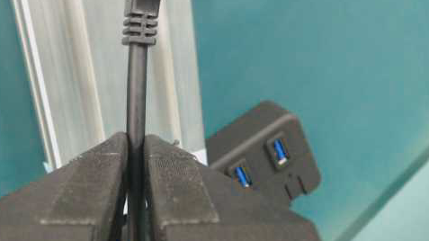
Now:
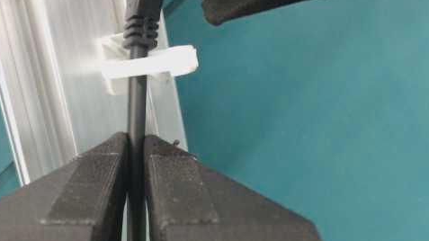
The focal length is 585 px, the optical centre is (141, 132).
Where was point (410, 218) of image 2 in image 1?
[397, 59]
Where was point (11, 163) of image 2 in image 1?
out of view
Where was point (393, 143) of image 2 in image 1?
out of view
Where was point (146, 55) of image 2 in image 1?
moved
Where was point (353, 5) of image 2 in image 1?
out of view
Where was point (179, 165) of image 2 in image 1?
on the gripper
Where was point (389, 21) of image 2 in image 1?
out of view
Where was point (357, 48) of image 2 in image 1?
out of view
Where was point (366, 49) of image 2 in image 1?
out of view
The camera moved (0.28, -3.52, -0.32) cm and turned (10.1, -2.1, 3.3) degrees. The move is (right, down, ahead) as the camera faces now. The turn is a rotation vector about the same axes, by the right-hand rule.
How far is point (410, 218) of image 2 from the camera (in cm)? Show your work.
In image 1: (397, 59)
Lens distortion: small
With the camera's turn undone = (397, 59) rotated by (-10.1, 2.1, -3.3) degrees = (419, 147)
Shift in y = 147 − 218 = -71 px
Pixels from centre = 147 − 132 = 15 px
Depth = (focal length × move down − pixels from centre × move ahead) / shift = (585 × (-3.52) − 15 × (-0.32)) / (-71) = (-2059.2 − (-4.8)) / (-71) = -2054.4 / (-71) = 28.9 cm
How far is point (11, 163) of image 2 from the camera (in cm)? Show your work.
In image 1: out of view, so can't triangulate
Depth by eye ≈ 21.3 cm
